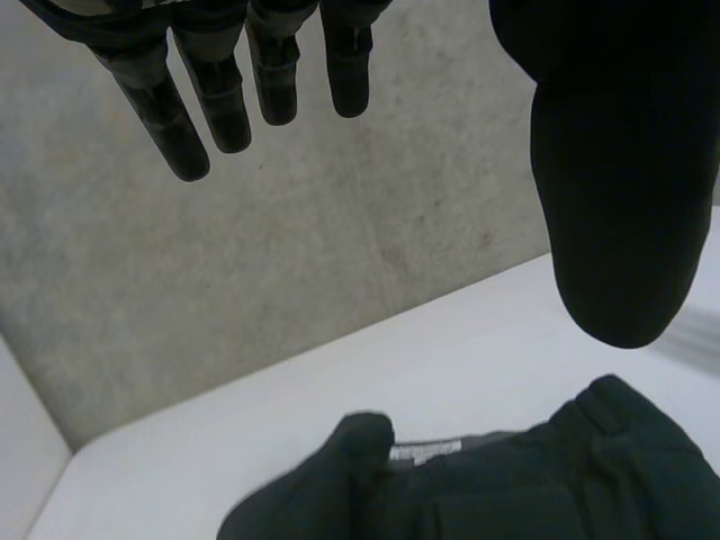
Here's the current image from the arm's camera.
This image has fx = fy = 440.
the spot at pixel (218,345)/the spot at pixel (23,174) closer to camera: spot at pixel (23,174)
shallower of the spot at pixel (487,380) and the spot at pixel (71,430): spot at pixel (487,380)
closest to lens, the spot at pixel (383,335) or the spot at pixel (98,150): spot at pixel (98,150)
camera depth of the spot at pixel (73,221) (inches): 24.1
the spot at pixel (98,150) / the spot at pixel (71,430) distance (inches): 16.9
